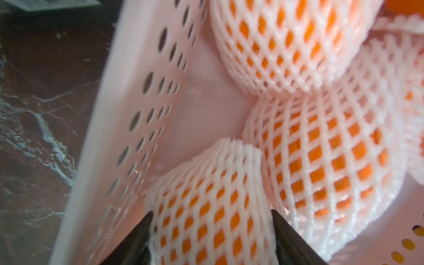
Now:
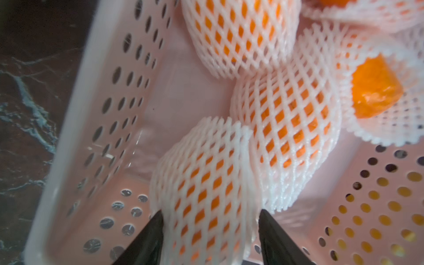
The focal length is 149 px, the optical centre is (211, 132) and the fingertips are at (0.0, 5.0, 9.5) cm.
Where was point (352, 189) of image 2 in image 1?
[413, 234]
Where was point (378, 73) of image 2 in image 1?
out of view
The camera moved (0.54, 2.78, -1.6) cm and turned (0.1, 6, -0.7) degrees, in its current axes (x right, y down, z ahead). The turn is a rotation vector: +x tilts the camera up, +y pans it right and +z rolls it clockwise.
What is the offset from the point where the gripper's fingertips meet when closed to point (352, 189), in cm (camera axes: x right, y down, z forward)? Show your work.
In image 1: (413, 234)
Lens distortion: small
Corrected for the turn = (413, 234) rotated by (-0.1, -6, 0.7) degrees = (373, 224)
Disparity in y = 224 - 189 = 35 px
Pixels from centre = 224 - 132 = 92 px
Depth = (focal length * move down - pixels from centre * move ahead) / disparity = (149 * 2.78 - 92 * (-1.6)) / 35 = (414.22 - (-147.2)) / 35 = 561.42 / 35 = 16.0 cm
Right of the camera: about 15.3 cm
Down from the camera: about 5.8 cm
Offset = (right, down, depth) - fingertips = (15.3, 5.8, 16.0) - (0.0, 5.0, 9.5) = (15.3, 0.8, 6.5) cm
Is that point where the fingertips would close? no
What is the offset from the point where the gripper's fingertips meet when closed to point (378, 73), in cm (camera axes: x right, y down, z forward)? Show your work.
In image 1: out of view, so can't triangulate
Estimated depth: about 9.3 cm
Right of the camera: about 10.6 cm
Down from the camera: about -3.4 cm
Offset = (right, down, depth) - fingertips = (10.6, -3.4, 9.3) - (0.0, 5.0, 9.5) = (10.6, -8.4, -0.2) cm
Is that point where the fingertips would close? no
